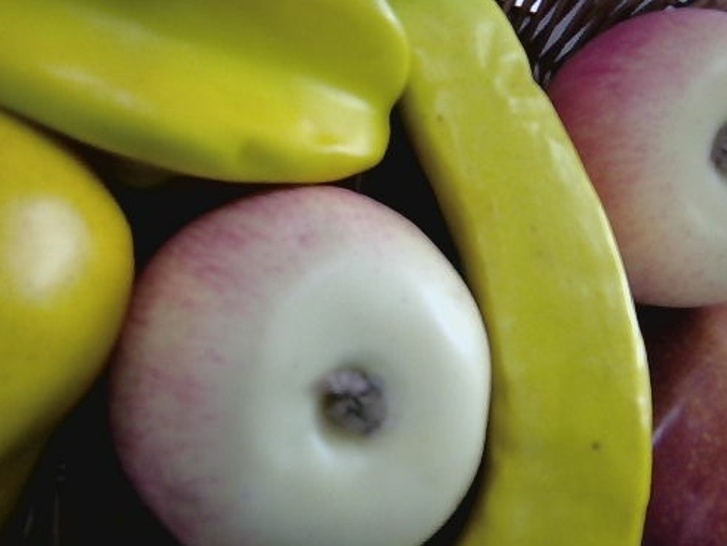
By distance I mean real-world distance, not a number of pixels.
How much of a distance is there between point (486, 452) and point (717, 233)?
7.8 centimetres

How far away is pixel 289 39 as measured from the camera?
0.129m

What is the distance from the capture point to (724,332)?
0.612 feet

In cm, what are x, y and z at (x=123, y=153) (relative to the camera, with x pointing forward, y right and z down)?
(11.9, -4.1, -2.1)

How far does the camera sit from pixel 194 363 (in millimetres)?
114

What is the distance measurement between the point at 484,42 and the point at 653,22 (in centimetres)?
4.9

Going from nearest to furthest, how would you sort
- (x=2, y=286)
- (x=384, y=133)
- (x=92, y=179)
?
(x=2, y=286) < (x=92, y=179) < (x=384, y=133)

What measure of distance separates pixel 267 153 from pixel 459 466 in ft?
0.226

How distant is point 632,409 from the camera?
0.138m

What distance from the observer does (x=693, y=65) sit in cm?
15.6

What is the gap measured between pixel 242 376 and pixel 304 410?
0.012m

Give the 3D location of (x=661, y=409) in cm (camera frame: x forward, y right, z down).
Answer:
(17.2, 7.6, 3.5)

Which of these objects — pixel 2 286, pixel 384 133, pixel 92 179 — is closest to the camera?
pixel 2 286

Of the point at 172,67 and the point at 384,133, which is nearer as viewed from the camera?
the point at 172,67

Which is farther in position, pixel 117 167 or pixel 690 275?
pixel 690 275

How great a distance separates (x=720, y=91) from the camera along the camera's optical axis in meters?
0.156

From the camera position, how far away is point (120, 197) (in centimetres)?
13.5

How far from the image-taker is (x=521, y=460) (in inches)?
5.38

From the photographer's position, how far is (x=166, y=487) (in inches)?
4.70

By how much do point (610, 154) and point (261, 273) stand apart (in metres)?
0.091

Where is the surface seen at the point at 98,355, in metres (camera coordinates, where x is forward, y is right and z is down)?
(0.115, -0.044, 0.014)

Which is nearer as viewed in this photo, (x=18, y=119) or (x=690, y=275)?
(x=18, y=119)

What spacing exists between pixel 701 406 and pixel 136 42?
0.514 feet
